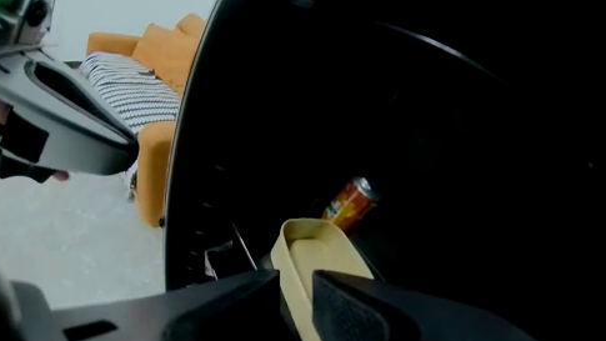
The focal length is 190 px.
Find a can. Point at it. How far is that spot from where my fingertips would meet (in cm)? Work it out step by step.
Where the fingertips would meet: pixel (280, 266), depth ~ 10.7 cm
Can: pixel (359, 197), depth ~ 28.1 cm
Ahead = object depth - fingertip depth = 28.1 - 10.7 = 17.4 cm
Right of the fingertips ~ 11.2 cm
Down from the fingertips ~ -2.2 cm
Distance = sqrt(ahead**2 + right**2 + down**2) = sqrt(17.4**2 + 11.2**2 + (-2.2)**2) = 20.8 cm
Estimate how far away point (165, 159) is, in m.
0.448
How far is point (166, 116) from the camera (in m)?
0.739
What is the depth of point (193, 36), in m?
0.929
